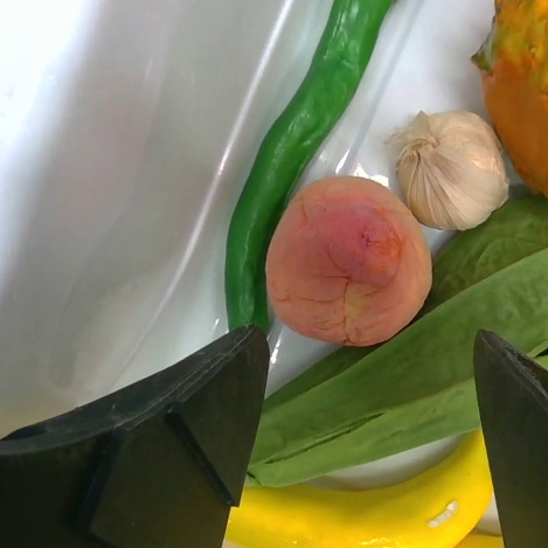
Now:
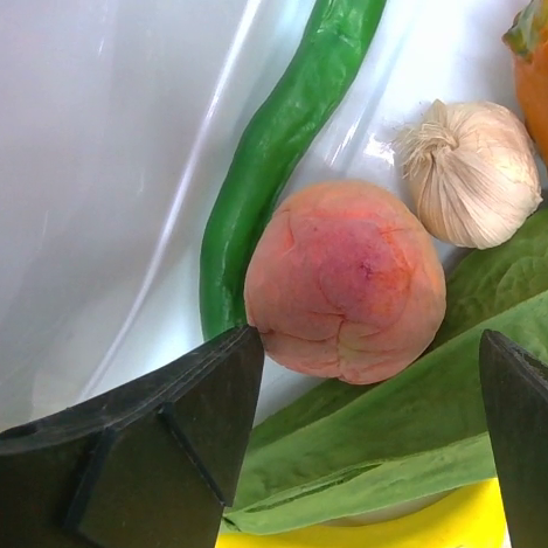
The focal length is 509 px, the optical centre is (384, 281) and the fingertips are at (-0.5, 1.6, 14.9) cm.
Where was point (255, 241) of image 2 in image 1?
[273, 228]
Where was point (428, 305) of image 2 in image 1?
[417, 272]
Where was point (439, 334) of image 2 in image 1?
[428, 302]
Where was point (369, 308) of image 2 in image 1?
[368, 269]
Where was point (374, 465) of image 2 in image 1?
[377, 414]
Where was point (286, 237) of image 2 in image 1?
[301, 218]
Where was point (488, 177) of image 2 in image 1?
[463, 167]
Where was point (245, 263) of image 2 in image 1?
[265, 246]
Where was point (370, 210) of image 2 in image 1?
[368, 196]
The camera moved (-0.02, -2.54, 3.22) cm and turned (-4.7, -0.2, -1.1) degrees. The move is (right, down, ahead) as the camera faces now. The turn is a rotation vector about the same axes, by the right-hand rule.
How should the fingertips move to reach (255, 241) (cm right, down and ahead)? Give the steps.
Match in image 1: (273, 228)
Lens distortion: small
Without the rotation = (273, 228) rotated by (4.7, 0.2, 1.1) degrees = (275, 183)
Parallax in y = 183 - 241 = -58 px
Pixels from centre = 183 - 281 = -98 px
Depth = (focal length * move down - pixels from centre * move ahead) / parallax = (509 * (-2.54) - (-98) * 3.22) / (-58) = (-1292.86 - (-315.56)) / (-58) = -977.3 / (-58) = 16.8 cm
Right of the camera = (x - centre x) * depth / focal length = (255 - 384) * 16.8 / 509 = -4.3 cm
Down from the camera = (y - centre y) * depth / focal length = (241 - 281) * 16.8 / 509 = -1.3 cm
Offset = (right, down, depth) - fingertips = (-4.3, -1.3, 16.8) - (-0.5, 1.6, 14.9) = (-3.8, -2.9, 1.9) cm
Between the fingers? no
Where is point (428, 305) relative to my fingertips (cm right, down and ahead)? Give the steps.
Match in image 1: (417, 272)
Lens distortion: small
Without the rotation = (417, 272) rotated by (4.7, 0.2, 1.1) degrees = (420, 231)
Parallax in y = 231 - 305 = -74 px
Pixels from centre = 231 - 281 = -50 px
Depth = (focal length * move down - pixels from centre * move ahead) / parallax = (509 * (-2.54) - (-50) * 3.22) / (-74) = (-1292.86 - (-161)) / (-74) = -1131.86 / (-74) = 15.3 cm
Right of the camera = (x - centre x) * depth / focal length = (428 - 384) * 15.3 / 509 = 1.3 cm
Down from the camera = (y - centre y) * depth / focal length = (305 - 281) * 15.3 / 509 = 0.7 cm
Offset = (right, down, depth) - fingertips = (1.3, 0.7, 15.3) - (-0.5, 1.6, 14.9) = (1.8, -0.9, 0.4) cm
Between the fingers? maybe
